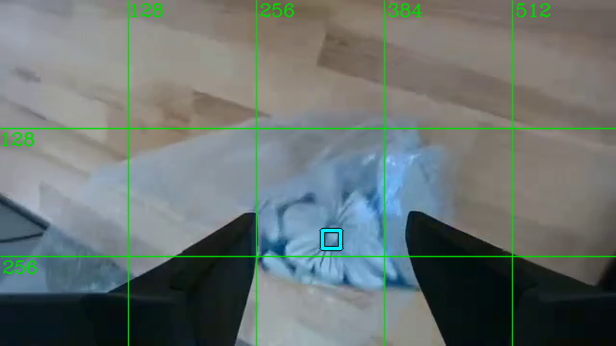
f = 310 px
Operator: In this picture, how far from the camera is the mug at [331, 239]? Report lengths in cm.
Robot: The mug at [331, 239] sits about 23.9 centimetres away.
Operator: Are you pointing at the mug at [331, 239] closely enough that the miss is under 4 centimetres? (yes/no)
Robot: no
